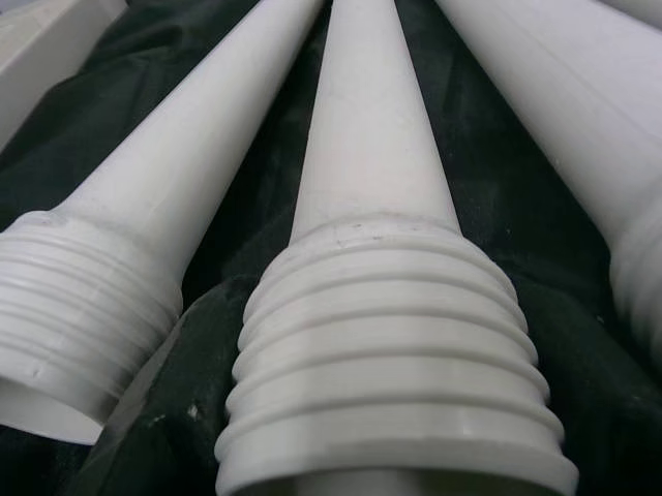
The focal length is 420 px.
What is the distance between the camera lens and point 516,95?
0.419 feet

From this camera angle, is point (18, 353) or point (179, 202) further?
point (179, 202)

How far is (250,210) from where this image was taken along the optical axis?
130 mm

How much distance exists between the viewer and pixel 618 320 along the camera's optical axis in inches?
3.14

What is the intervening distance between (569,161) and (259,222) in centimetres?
8.4

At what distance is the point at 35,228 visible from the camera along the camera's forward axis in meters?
0.077

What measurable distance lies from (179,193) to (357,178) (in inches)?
1.74

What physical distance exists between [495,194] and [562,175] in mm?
17

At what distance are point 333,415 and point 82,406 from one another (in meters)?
0.042

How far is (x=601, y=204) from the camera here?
88 millimetres

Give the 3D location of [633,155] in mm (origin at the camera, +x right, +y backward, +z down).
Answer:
(58, -81, -17)

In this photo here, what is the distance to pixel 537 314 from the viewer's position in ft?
0.225

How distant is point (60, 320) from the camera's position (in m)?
0.067

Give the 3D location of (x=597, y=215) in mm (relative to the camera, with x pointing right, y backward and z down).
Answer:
(57, -90, -6)

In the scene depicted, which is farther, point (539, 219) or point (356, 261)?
point (539, 219)

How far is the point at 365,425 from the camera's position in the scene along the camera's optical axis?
5.2cm

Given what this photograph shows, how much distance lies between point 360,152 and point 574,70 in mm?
63

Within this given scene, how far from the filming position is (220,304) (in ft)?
0.234

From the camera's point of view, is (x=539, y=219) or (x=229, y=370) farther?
(x=539, y=219)

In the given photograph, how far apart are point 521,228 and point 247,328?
0.075 meters

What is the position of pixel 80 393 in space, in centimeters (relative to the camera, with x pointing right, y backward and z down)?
(-3.9, -6.6, 2.4)
